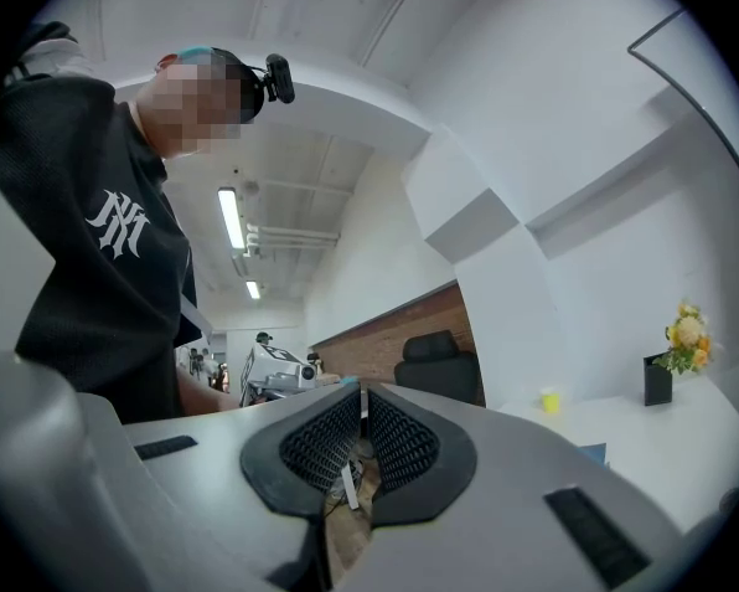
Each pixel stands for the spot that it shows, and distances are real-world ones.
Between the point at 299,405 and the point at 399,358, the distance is 174.2 cm.
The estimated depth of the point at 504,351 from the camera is 71.4 cm.
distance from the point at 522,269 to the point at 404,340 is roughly 117.0 cm
